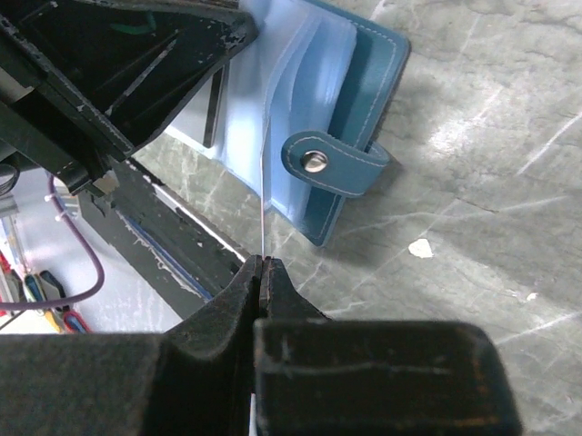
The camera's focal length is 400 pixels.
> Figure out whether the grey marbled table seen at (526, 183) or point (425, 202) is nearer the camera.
grey marbled table seen at (526, 183)
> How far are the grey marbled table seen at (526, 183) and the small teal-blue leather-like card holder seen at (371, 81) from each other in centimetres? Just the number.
6.5
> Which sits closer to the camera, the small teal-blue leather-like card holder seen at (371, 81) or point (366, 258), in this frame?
small teal-blue leather-like card holder seen at (371, 81)
